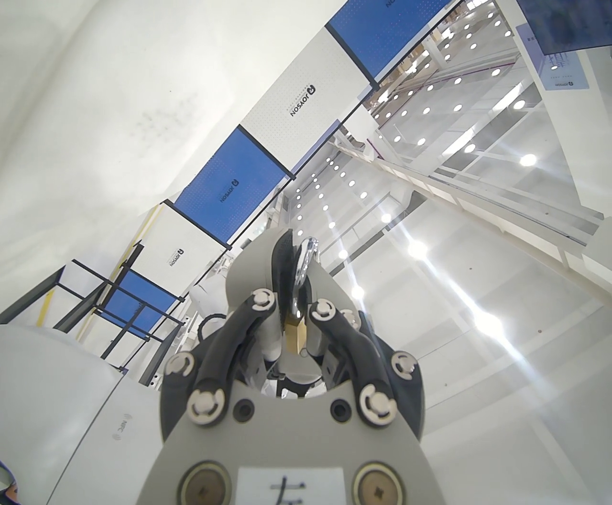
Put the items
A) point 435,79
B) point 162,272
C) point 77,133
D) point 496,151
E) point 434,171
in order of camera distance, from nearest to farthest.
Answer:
1. point 77,133
2. point 162,272
3. point 496,151
4. point 434,171
5. point 435,79

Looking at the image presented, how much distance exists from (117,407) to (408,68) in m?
18.736

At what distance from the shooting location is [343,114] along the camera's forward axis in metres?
2.811

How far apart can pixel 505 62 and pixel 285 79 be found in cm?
1337.8

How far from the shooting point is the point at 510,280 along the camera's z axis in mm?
6523

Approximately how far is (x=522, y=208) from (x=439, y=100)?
28.850ft

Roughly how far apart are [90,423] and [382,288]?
1030.9 cm

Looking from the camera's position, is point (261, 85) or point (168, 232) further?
point (168, 232)

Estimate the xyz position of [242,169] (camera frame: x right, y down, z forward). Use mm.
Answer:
(-789, -1215, 3266)

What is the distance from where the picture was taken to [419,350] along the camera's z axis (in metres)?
7.736

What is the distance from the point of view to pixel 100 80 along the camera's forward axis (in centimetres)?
12.1

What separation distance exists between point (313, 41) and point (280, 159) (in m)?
1.346

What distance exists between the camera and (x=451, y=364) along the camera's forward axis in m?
6.863

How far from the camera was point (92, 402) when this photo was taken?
1.073 ft

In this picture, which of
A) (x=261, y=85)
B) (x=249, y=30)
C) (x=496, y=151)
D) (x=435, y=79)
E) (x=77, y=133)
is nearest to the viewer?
(x=77, y=133)

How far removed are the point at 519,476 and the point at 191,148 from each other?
28.194ft

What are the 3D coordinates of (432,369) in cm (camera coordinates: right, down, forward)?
(437.0, 376.8, 720.7)

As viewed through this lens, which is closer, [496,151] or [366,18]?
[366,18]

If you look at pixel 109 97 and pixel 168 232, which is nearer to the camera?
pixel 109 97

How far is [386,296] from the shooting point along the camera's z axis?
9487mm

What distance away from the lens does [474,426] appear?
18.696ft

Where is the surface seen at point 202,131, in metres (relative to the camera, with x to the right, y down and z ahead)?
(-0.145, -0.186, 0.343)

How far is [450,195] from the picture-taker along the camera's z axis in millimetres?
8503
